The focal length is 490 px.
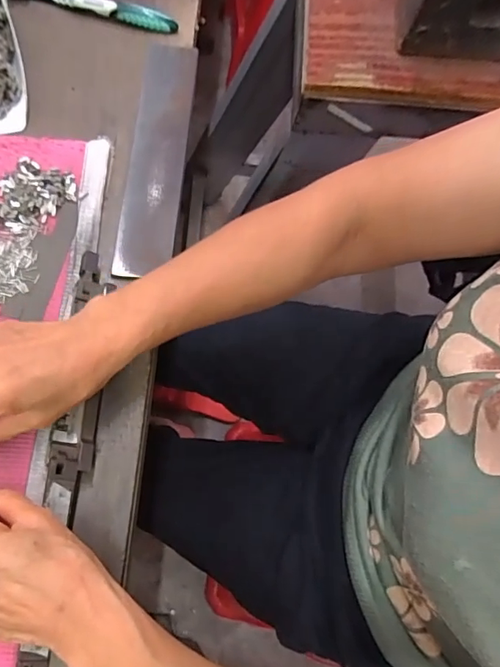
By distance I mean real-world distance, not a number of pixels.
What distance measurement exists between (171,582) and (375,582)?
0.652 meters

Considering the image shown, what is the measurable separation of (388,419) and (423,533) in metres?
0.165

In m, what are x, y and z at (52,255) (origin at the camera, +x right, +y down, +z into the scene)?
(-0.171, -0.064, 0.391)

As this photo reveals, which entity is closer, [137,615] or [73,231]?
[137,615]

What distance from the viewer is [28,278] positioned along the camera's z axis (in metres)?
0.378

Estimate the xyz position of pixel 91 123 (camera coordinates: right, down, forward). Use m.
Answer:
(-0.158, -0.195, 0.461)

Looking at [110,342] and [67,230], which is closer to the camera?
[110,342]

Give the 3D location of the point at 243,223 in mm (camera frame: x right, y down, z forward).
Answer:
(-14, -77, 376)

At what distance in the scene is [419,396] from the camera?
1.213ft

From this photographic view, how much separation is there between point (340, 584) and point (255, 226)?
1.062ft

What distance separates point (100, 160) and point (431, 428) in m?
0.335

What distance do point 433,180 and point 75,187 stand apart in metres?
0.269

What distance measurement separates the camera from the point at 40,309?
0.373m

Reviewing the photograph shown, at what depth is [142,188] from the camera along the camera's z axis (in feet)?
1.429

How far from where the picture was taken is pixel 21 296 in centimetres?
37.2

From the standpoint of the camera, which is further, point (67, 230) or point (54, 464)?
point (67, 230)

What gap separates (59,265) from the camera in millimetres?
389

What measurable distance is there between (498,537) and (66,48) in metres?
0.541

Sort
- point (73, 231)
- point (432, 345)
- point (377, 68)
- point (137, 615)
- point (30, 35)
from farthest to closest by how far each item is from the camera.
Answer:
point (377, 68) > point (30, 35) > point (73, 231) > point (432, 345) > point (137, 615)

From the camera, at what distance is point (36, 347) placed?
29.2 centimetres

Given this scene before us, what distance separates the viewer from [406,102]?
1.964 ft

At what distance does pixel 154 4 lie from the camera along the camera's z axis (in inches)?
20.13

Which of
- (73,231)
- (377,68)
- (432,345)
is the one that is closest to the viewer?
(432,345)
